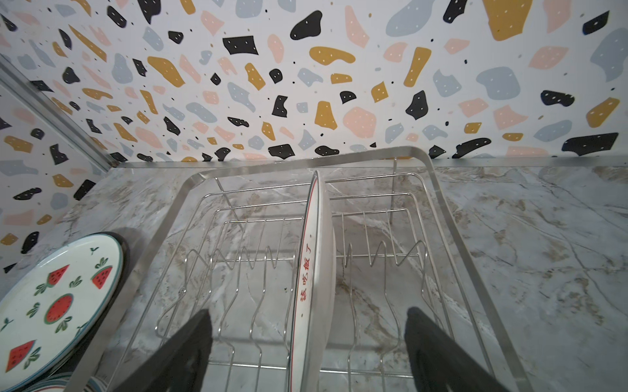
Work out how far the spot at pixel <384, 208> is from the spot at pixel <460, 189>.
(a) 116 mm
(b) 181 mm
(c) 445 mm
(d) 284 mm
a

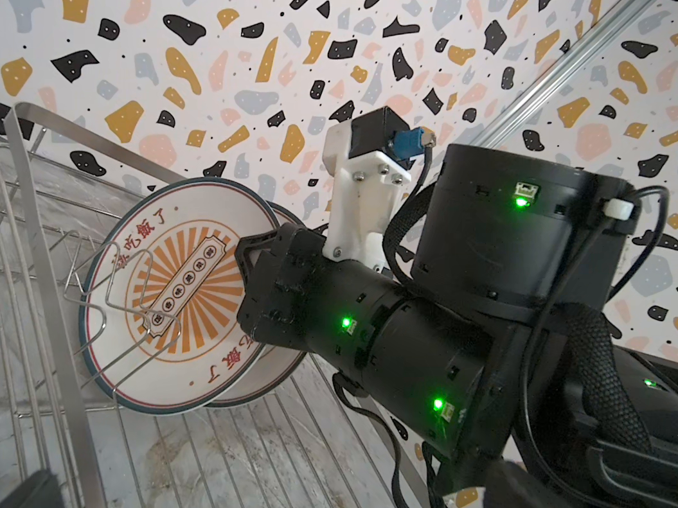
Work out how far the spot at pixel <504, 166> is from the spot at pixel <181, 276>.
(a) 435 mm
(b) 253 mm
b

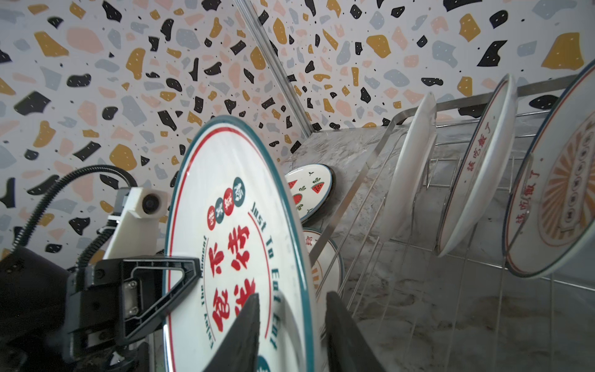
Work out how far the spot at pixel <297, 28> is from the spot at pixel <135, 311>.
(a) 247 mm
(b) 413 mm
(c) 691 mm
c

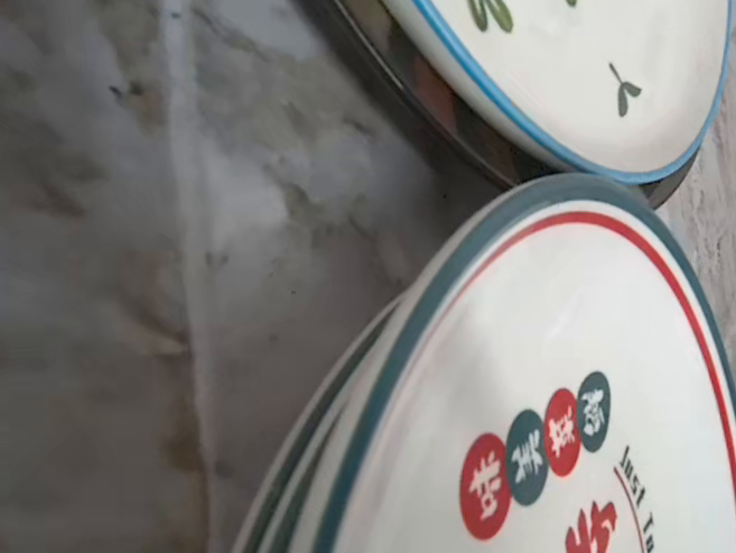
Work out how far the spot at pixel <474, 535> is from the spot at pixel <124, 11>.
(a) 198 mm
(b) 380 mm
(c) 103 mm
c

